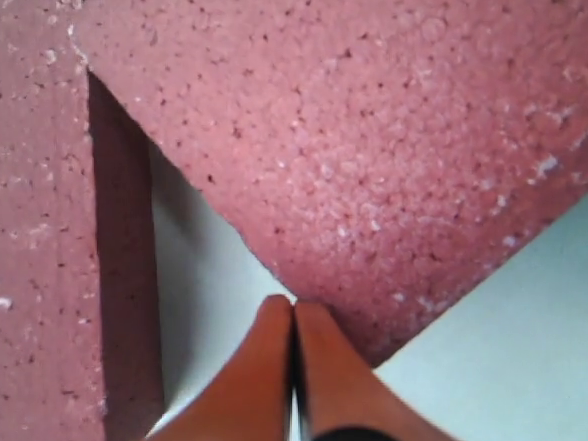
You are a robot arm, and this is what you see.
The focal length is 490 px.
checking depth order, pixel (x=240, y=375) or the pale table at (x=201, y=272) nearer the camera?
pixel (x=240, y=375)
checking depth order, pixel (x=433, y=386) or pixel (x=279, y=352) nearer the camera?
pixel (x=279, y=352)
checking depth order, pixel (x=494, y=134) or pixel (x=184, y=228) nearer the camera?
pixel (x=494, y=134)
